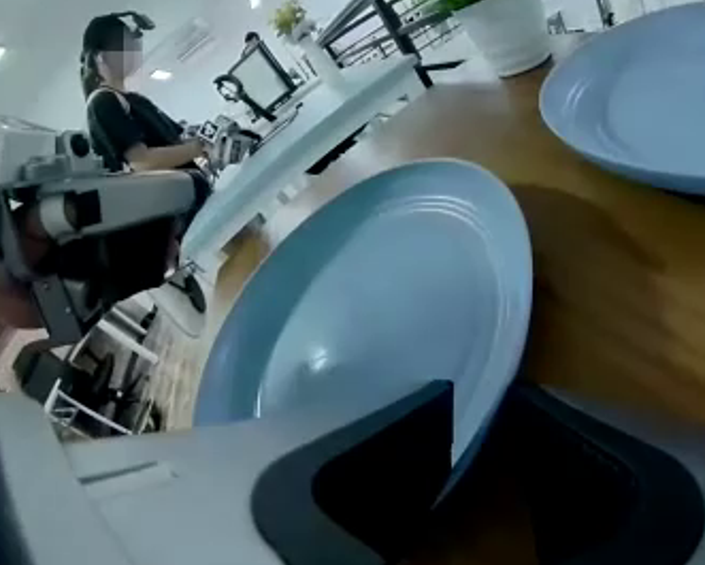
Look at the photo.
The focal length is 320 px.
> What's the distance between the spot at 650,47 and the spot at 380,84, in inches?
26.5 in
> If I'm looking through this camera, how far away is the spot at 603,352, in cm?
9.9 cm
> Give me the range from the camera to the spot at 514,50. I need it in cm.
26.4 cm
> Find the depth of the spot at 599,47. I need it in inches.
6.4 in
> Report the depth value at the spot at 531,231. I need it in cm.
15.8 cm
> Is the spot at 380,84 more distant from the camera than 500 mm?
yes
